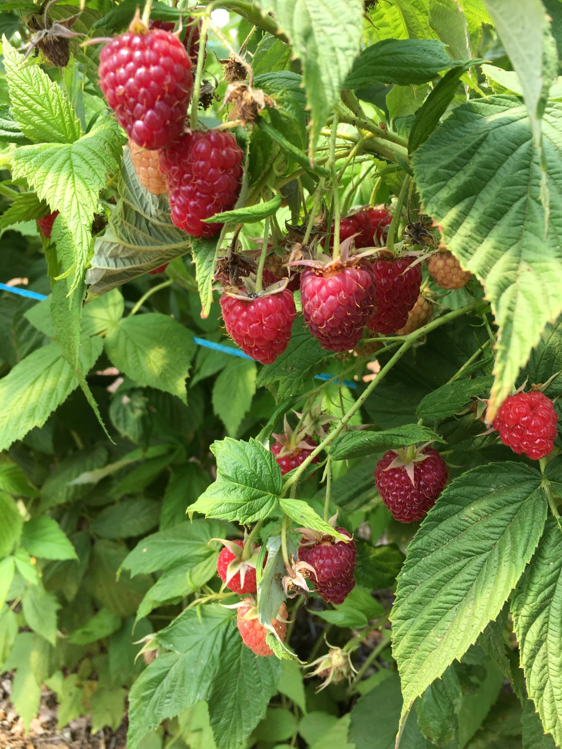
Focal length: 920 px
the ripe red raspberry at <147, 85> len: 2.5 centimetres.
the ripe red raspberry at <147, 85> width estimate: 1.7 centimetres.
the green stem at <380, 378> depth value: 24.8 centimetres.
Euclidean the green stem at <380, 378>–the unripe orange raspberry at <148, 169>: 8.4 centimetres.
